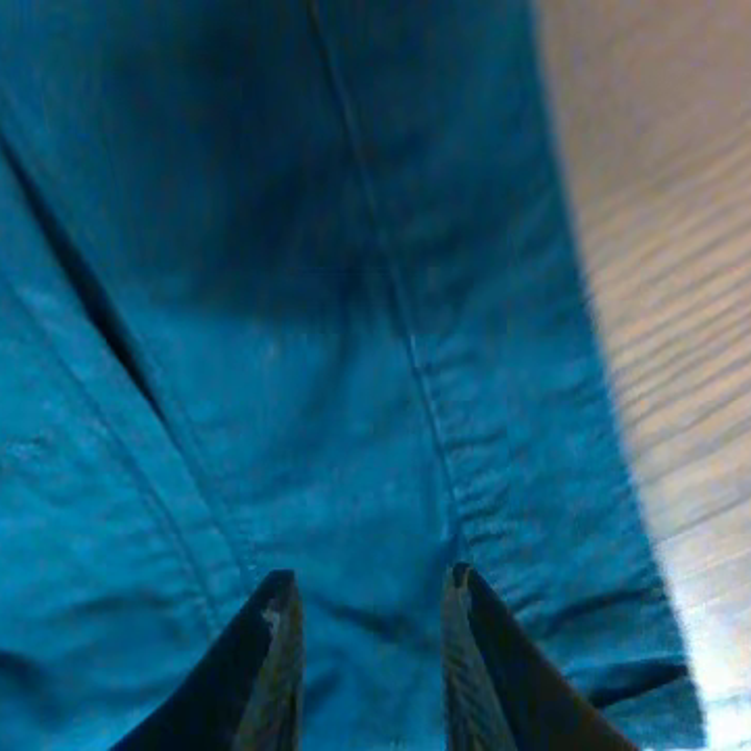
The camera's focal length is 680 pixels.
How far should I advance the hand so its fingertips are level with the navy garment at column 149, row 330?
89 millimeters

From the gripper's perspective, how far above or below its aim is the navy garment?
up 9 millimeters

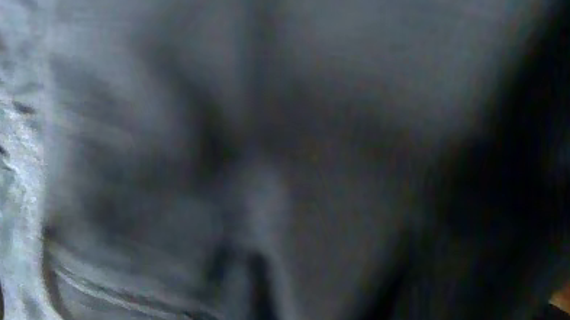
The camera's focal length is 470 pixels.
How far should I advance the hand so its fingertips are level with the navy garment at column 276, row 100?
31 millimeters

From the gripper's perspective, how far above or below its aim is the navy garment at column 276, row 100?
up 31 millimeters

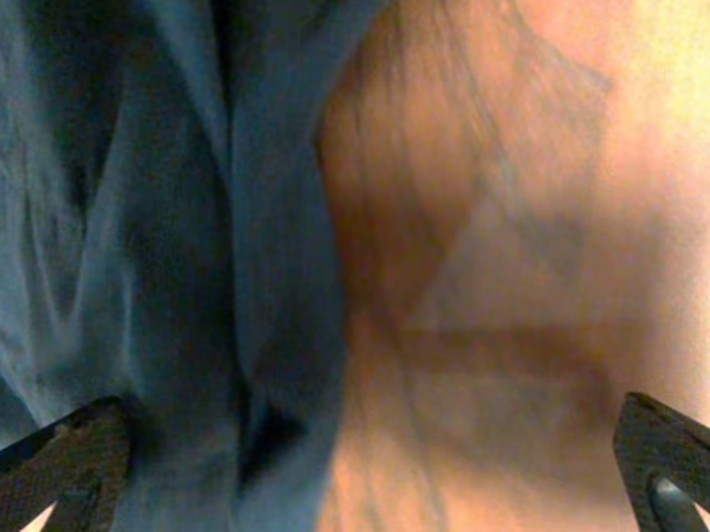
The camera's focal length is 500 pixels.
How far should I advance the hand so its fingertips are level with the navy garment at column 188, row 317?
30 millimeters

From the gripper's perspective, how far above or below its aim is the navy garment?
up 8 millimeters

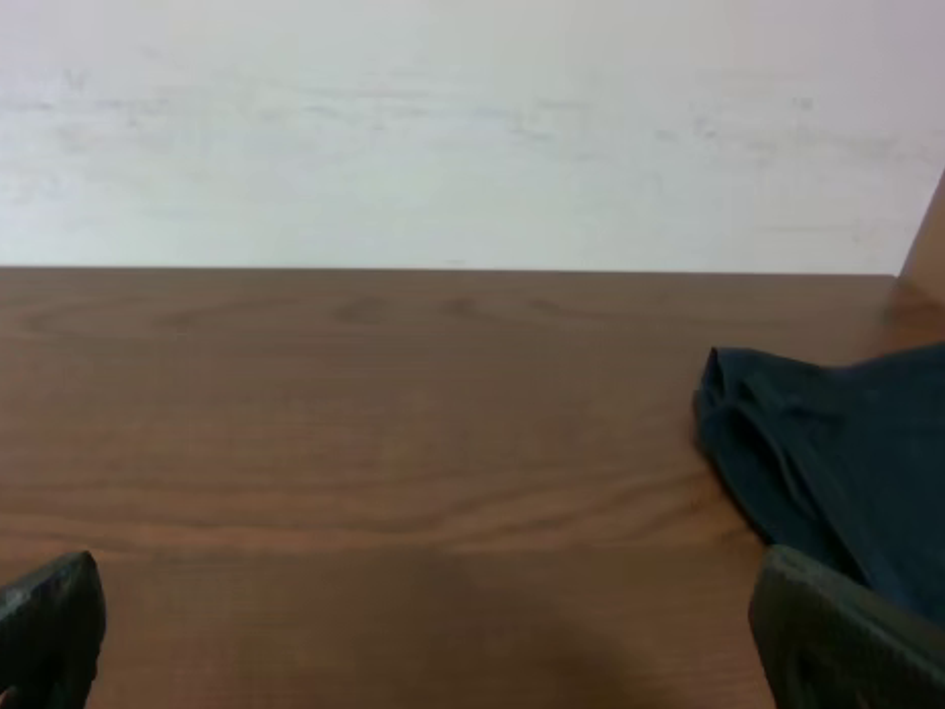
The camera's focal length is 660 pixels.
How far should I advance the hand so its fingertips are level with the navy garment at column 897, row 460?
230 millimeters

